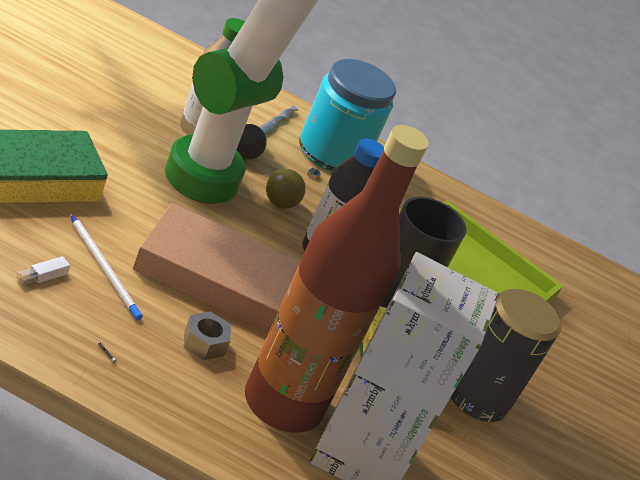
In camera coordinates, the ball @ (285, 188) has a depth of 130 centimeters.
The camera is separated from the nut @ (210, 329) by 113 centimeters.
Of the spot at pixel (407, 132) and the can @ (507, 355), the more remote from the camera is the can @ (507, 355).
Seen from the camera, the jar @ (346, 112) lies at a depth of 136 centimeters.
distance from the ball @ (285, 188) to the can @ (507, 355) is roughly 32 centimeters
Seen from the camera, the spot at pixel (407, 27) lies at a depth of 388 centimeters.
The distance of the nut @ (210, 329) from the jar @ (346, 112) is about 34 centimeters.
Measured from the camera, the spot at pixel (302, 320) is 101 centimeters away.
